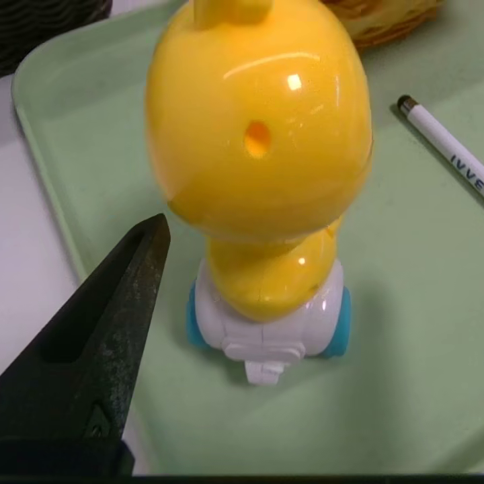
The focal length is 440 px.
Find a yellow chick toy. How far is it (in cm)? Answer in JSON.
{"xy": [259, 109], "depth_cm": 7.0}
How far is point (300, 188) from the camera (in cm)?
7.7
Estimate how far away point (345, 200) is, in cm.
8.7
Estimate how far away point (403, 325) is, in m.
0.168
